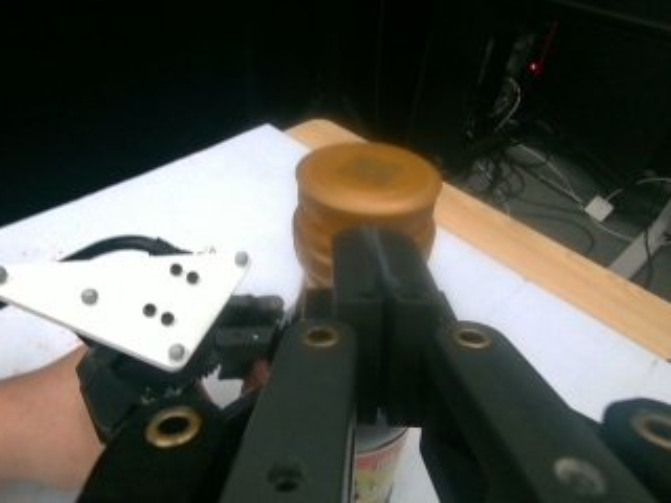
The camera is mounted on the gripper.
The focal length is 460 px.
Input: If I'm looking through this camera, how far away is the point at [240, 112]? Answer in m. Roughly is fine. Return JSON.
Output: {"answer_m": 1.16}
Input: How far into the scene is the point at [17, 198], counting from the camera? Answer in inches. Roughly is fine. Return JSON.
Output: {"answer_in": 34}
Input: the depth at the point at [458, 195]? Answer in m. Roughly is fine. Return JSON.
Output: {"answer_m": 0.56}
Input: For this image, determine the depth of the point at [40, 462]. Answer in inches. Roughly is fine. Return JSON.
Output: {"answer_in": 8}
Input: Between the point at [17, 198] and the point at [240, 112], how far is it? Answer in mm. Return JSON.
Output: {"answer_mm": 535}
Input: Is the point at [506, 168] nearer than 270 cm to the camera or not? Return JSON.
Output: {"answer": true}
